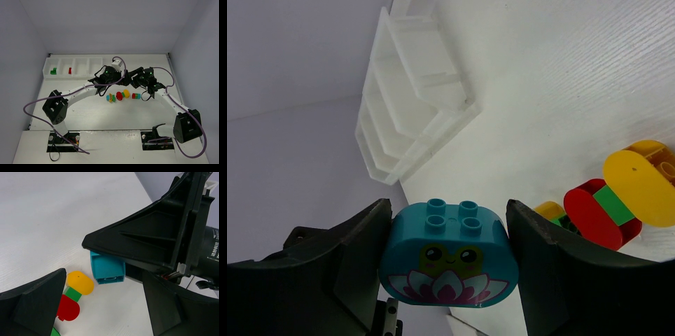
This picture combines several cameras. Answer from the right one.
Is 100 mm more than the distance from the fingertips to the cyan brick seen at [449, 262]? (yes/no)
Yes.
